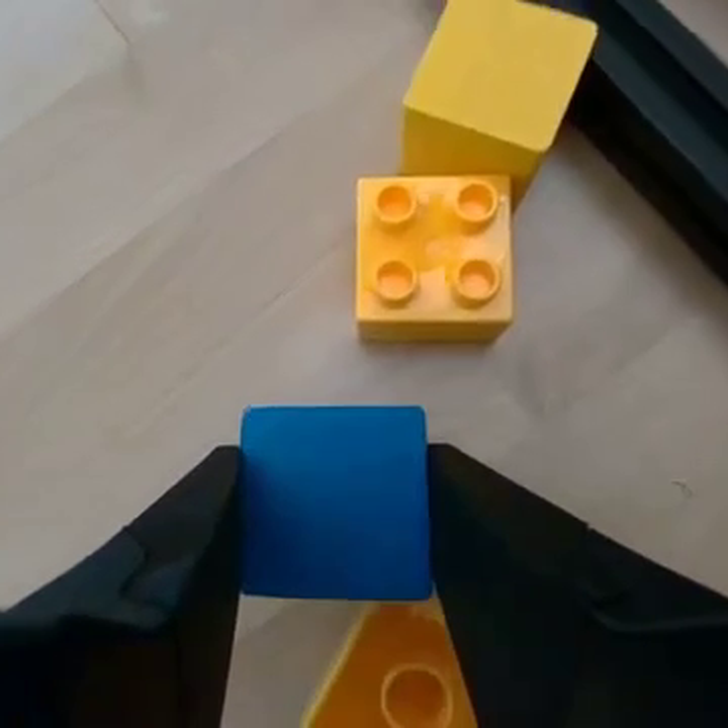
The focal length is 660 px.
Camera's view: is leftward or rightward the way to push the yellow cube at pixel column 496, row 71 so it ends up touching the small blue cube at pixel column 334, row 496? leftward
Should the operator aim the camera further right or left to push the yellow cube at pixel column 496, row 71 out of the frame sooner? left
